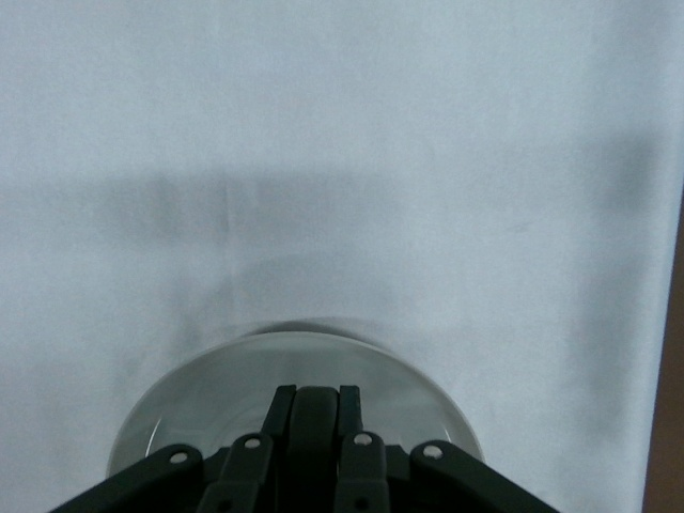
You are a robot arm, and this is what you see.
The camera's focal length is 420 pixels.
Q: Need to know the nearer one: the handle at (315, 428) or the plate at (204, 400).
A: the handle
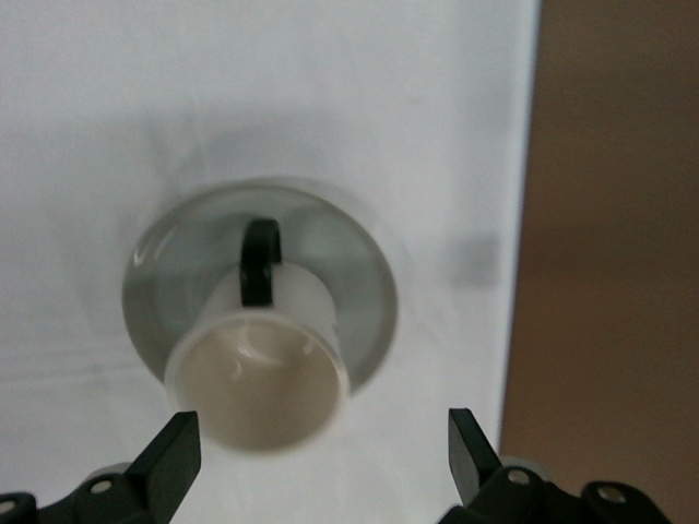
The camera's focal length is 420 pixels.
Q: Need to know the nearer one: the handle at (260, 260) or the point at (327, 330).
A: the handle at (260, 260)
